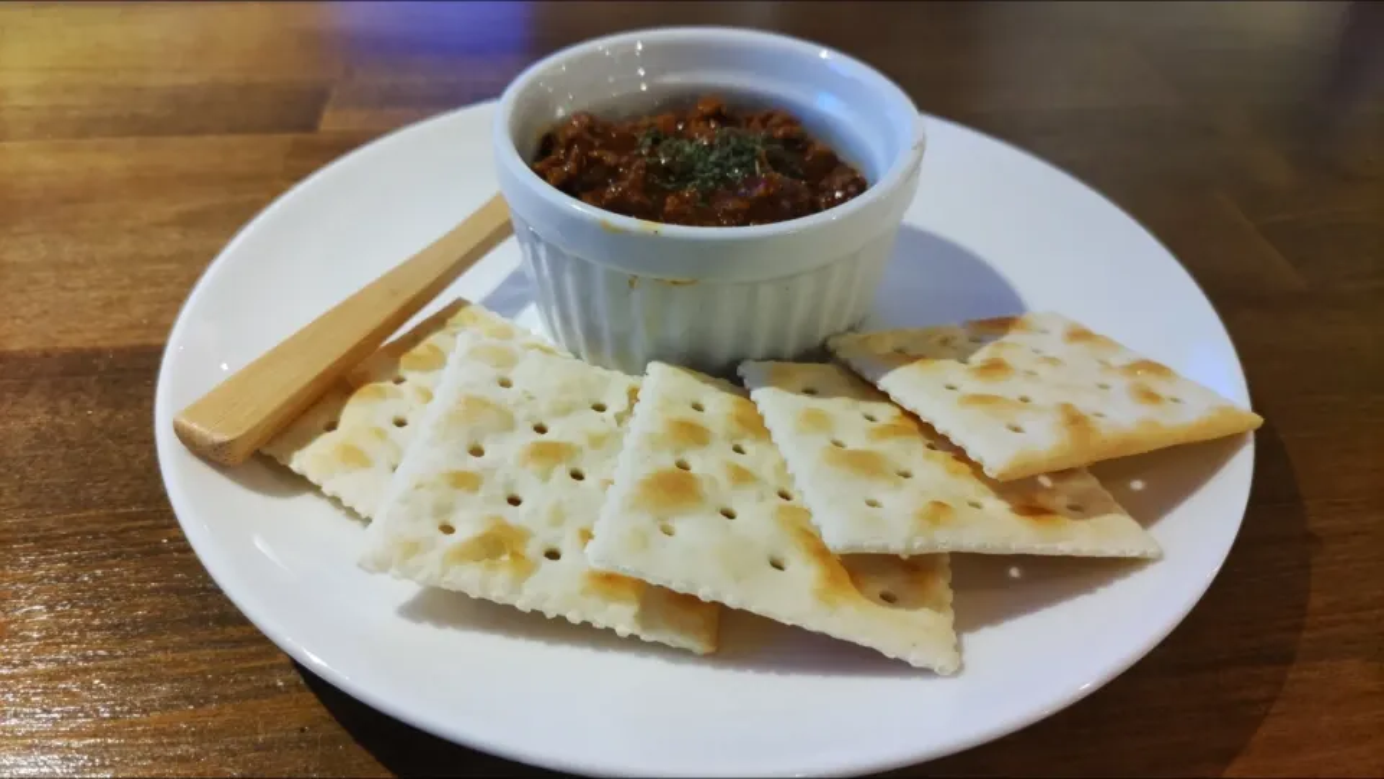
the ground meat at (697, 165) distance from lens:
224 mm
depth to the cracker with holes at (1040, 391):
204 mm
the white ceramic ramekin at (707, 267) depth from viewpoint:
203 mm
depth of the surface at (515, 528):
185 mm
